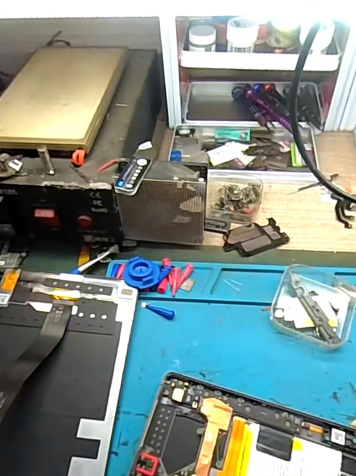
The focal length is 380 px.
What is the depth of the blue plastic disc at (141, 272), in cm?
35.0
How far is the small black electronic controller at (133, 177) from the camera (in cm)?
32.0
